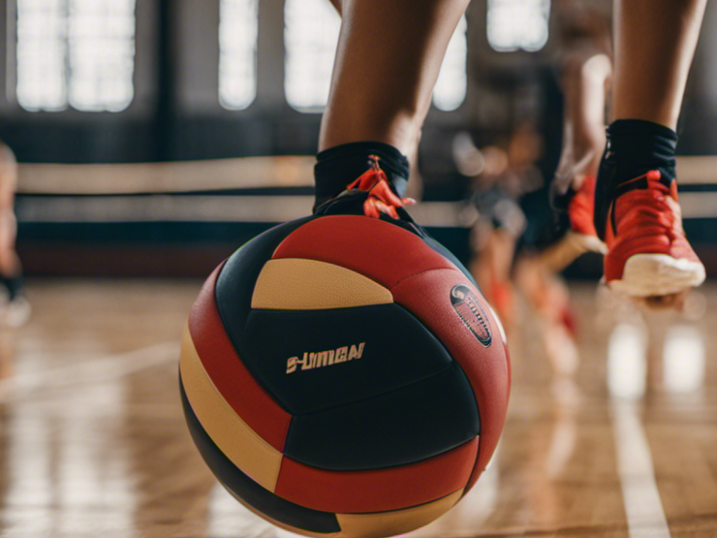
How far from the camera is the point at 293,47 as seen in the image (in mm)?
15655

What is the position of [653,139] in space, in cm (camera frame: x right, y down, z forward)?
(46, -20, 167)

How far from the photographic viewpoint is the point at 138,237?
48.5 ft

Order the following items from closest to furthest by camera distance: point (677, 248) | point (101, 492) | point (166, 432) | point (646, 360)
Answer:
point (677, 248), point (101, 492), point (166, 432), point (646, 360)

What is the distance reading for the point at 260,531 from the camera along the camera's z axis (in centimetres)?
174

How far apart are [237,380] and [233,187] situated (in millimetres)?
13389

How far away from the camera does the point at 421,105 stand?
159cm

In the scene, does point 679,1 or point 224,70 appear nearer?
point 679,1

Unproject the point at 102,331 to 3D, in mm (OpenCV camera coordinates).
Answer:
(-1534, 373, 6547)

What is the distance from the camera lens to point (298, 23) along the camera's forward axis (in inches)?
617

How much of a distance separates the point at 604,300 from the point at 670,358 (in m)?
4.23

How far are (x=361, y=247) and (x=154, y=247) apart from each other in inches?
493

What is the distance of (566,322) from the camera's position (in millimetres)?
4526

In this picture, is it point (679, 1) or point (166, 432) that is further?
point (166, 432)

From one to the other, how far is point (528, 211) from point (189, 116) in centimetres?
1009

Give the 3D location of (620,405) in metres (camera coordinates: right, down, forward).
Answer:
(0.86, 0.45, 3.49)

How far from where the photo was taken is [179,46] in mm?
15496

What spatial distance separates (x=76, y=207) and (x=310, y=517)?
1416cm

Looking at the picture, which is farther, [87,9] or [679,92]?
[87,9]

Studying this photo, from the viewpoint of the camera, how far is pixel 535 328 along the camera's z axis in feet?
23.4

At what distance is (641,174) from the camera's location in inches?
65.2

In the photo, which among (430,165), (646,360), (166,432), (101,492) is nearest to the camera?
(101,492)

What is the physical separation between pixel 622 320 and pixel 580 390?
12.7ft
